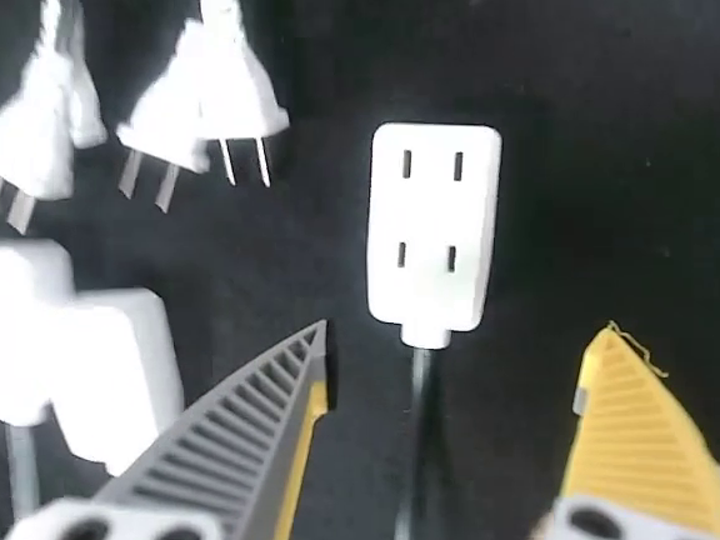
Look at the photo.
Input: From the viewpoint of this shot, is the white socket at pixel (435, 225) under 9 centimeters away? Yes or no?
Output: no
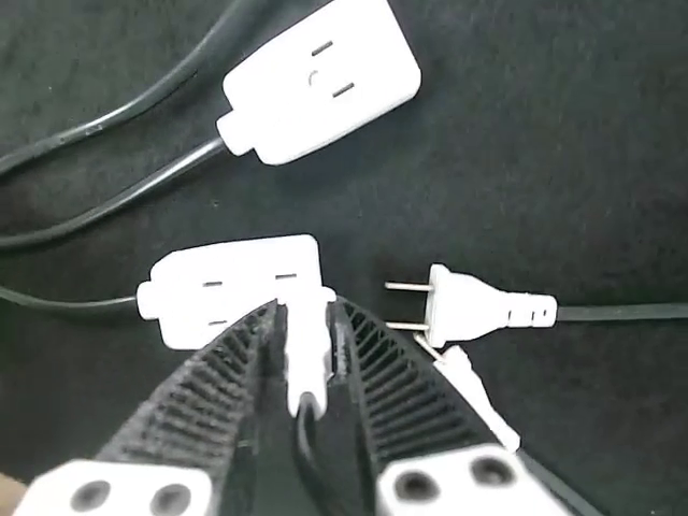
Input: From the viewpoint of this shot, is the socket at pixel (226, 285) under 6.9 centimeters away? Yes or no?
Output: no
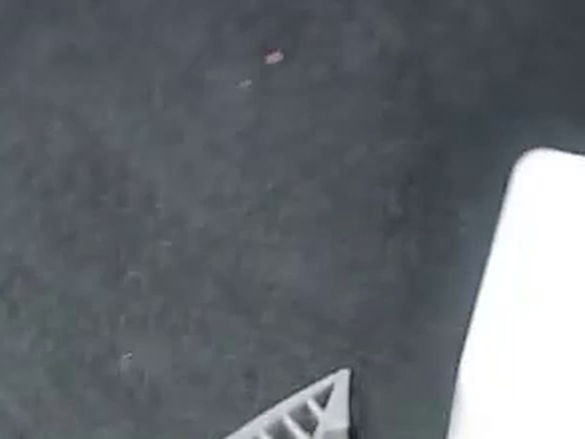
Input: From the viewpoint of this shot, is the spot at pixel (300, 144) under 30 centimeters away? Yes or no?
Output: yes
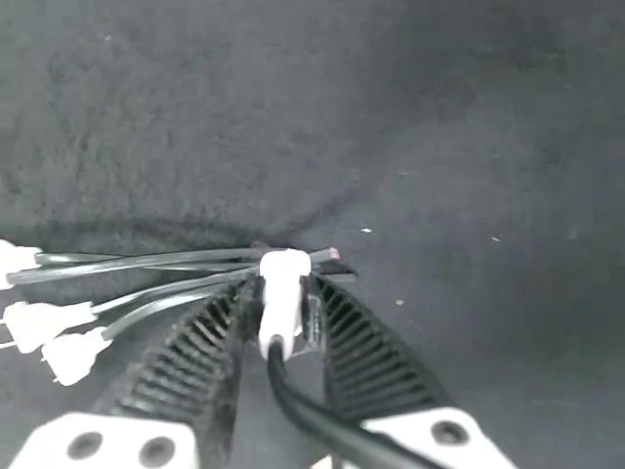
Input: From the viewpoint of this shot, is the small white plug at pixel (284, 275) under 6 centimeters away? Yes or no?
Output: no
